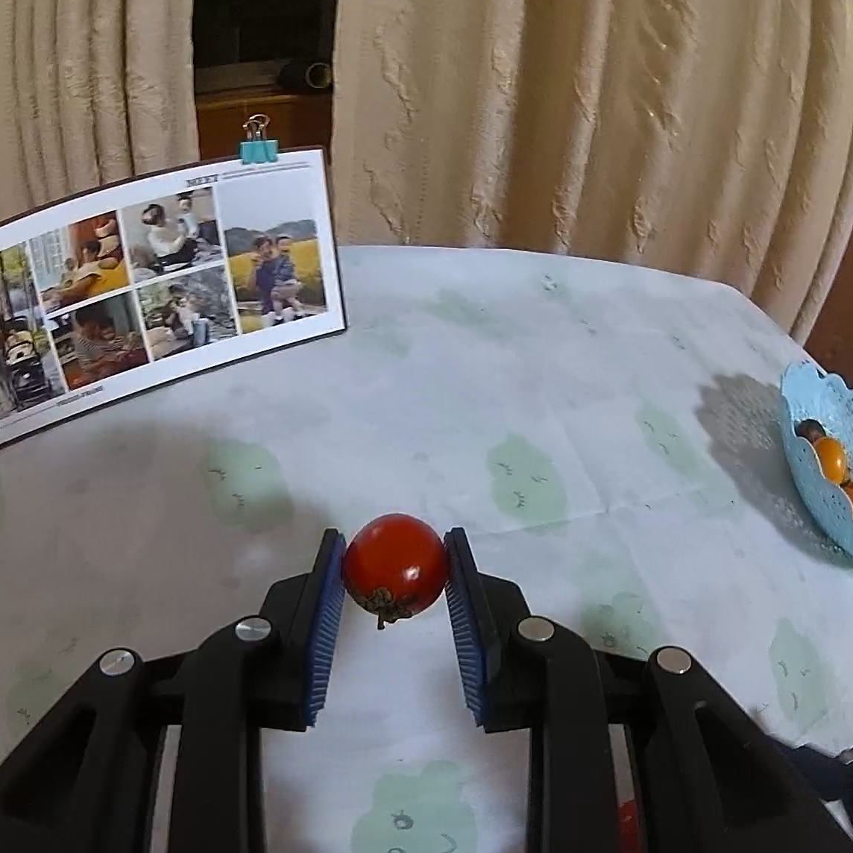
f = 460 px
**Question:** Can you tell whether the small red tomato near (397, 564) is broader than 6 cm? (Y/N)
**Answer:** N

**Question:** the depth at the photo booklet? Reply in plain English.
**Answer:** The distance from the camera to the photo booklet comes out to 24.8 cm.

